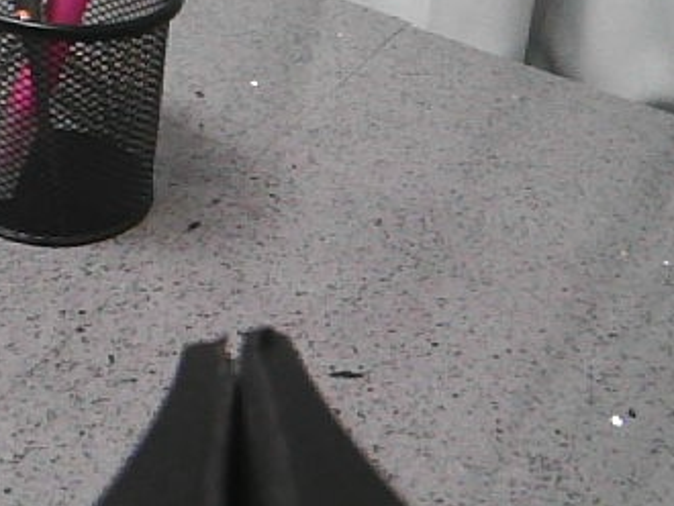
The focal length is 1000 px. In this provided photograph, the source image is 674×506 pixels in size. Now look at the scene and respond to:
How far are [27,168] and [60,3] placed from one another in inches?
2.62

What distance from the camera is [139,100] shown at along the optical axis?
1.244 ft

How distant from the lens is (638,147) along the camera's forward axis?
21.43 inches

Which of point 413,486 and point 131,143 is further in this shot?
point 131,143

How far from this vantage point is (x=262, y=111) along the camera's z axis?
49.8 centimetres

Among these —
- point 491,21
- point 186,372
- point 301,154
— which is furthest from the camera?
point 491,21

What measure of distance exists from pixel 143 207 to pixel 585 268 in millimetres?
190

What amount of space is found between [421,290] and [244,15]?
24.8 cm

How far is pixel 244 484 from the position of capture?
91 millimetres

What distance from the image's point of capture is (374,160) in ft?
1.582

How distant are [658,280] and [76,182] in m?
0.250

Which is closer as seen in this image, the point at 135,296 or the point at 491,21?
the point at 135,296

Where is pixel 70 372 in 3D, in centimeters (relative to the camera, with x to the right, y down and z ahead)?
(-8.8, 4.0, 33.1)

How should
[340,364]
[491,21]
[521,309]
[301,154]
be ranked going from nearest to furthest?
[340,364]
[521,309]
[301,154]
[491,21]

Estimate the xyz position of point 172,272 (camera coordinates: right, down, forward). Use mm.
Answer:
(-63, 8, 383)

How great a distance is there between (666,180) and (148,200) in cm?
26.8

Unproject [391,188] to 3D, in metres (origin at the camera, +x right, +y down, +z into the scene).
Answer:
(0.025, -0.030, 0.464)

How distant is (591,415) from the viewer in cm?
37.2

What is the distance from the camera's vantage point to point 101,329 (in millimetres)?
350

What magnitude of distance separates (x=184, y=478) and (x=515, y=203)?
406 millimetres

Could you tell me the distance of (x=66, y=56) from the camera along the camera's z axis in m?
0.344

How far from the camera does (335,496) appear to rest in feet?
0.268

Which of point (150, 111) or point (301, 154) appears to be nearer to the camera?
point (150, 111)
